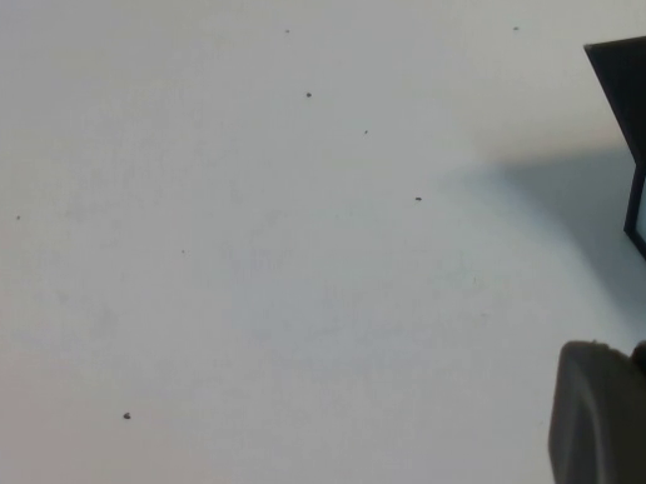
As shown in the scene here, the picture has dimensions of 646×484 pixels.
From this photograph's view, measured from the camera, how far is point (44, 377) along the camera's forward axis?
0.345m

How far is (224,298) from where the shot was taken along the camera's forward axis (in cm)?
36.8

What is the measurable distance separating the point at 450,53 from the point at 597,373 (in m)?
0.452

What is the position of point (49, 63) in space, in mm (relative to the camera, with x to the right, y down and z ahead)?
(-218, -143, 609)

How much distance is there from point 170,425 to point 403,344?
0.340 feet

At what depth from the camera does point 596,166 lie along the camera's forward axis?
0.400 meters

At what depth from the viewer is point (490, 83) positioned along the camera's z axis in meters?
0.481

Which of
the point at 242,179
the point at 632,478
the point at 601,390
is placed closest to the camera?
the point at 632,478

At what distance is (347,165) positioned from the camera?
1.436ft

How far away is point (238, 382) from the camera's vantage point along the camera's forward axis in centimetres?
32.6

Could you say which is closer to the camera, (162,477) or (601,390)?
(601,390)

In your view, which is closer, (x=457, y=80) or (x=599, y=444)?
(x=599, y=444)

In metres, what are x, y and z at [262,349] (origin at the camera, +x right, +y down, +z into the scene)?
(-0.027, 0.048, 0.339)

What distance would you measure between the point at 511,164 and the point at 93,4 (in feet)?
1.475

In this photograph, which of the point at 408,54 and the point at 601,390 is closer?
the point at 601,390

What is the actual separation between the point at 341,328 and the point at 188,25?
0.375m

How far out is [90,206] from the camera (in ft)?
1.461

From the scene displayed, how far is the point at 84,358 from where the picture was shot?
1.151 ft

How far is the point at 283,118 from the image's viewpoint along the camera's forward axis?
1.605 ft

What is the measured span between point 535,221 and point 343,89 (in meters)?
0.184

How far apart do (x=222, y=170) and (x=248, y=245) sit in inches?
2.99

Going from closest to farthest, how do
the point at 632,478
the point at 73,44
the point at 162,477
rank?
the point at 632,478, the point at 162,477, the point at 73,44

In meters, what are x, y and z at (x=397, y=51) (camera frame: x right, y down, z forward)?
(0.052, -0.134, 0.532)
